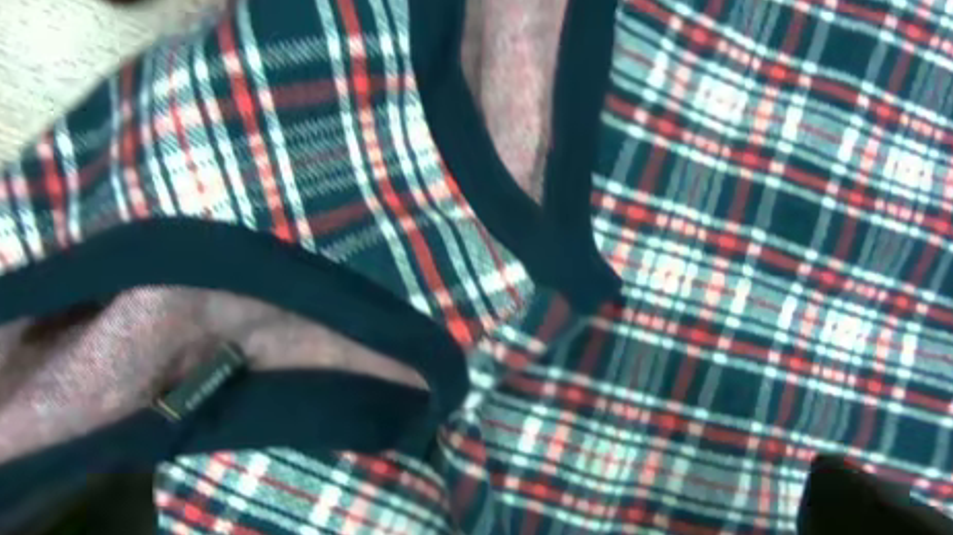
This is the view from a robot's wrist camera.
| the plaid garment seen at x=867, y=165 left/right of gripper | Right. |
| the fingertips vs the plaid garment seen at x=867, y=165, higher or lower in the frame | Lower. |
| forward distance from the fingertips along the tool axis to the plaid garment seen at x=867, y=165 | 19.3 cm. |
